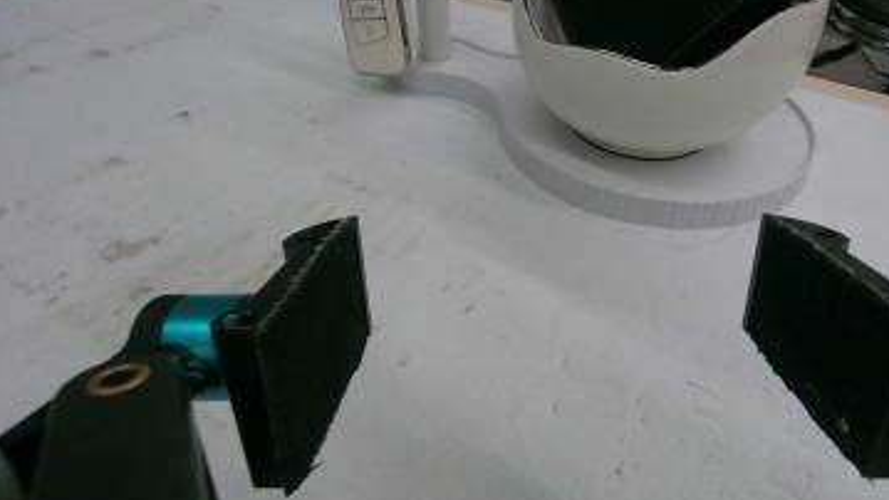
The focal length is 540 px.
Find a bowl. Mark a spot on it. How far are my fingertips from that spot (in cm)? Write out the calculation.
Where the fingertips would meet: pixel (557, 310), depth ≈ 11.2 cm
Bowl: pixel (647, 112), depth ≈ 21.8 cm
Ahead = object depth − fingertip depth = 21.8 − 11.2 = 10.6 cm
Right of the fingertips ≈ 4.5 cm
Down from the fingertips ≈ -7.4 cm
Total distance = √(ahead² + right² + down²) = √(10.6² + 4.5² + (-7.4)²) = 13.7 cm
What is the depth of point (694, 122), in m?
0.220
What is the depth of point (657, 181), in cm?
24.6
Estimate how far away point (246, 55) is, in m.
0.360
